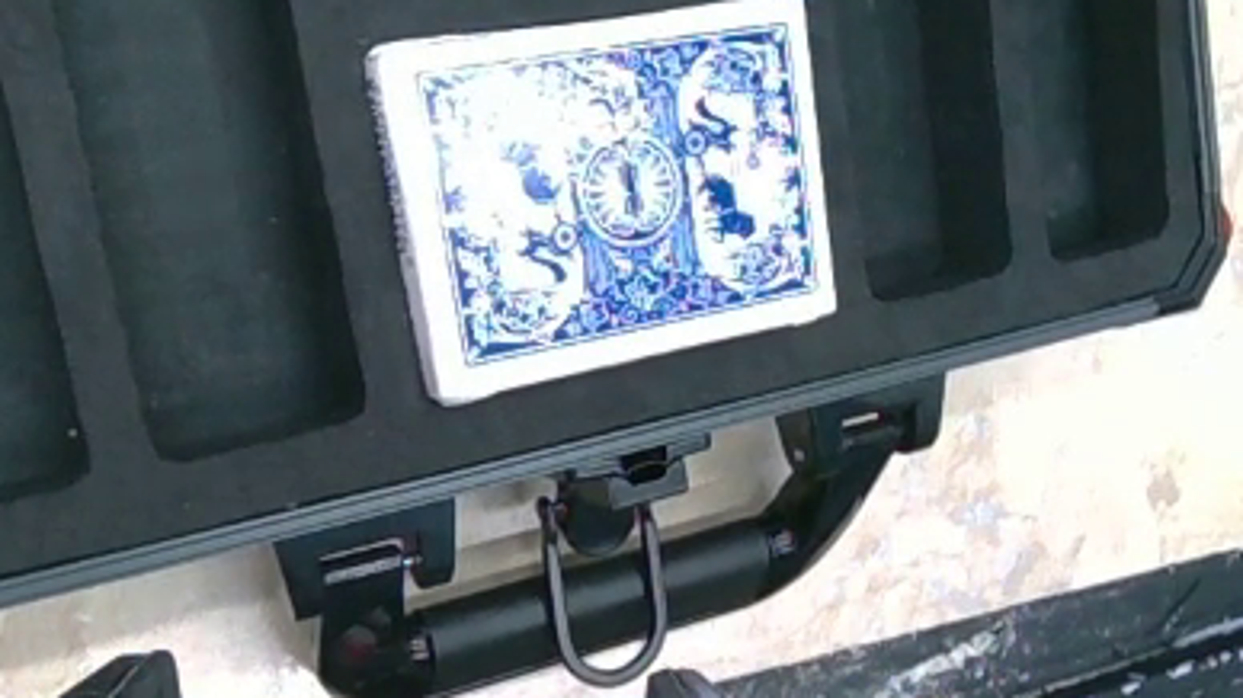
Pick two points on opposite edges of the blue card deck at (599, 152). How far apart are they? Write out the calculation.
Physical span ≈ 6.6 cm
Edge pixels: (584, 23), (625, 363)
Span in the image = √((625 - 584)² + (363 - 23)²) = 342 px
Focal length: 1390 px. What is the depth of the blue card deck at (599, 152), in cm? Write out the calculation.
Depth = focal length · physical span / span in the image = 1390 · 6.6 / 342 = 26.8 cm
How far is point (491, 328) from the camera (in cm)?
26.3
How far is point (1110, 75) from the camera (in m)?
0.342
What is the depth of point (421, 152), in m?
0.254
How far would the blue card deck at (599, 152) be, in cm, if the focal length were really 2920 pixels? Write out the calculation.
Depth = focal length · physical span / span in the image = 2920 · 6.6 / 342 = 56.4 cm
